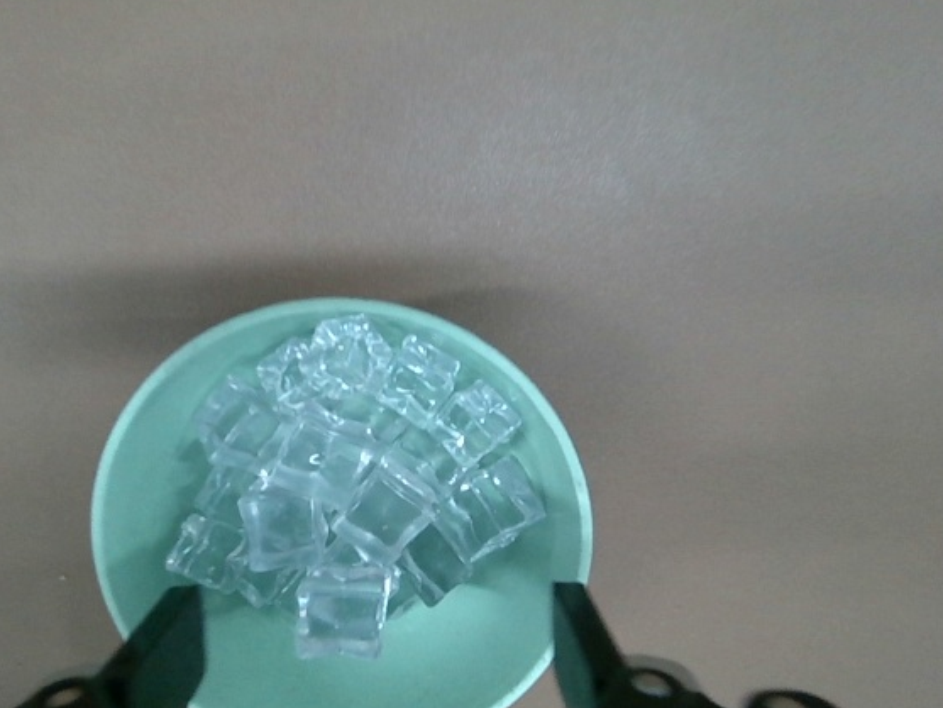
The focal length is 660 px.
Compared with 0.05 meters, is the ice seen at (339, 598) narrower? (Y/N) Y
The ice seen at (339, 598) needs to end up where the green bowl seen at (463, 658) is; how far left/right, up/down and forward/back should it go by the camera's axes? 0.037 meters to the right; 0.015 meters down; 0.008 meters back
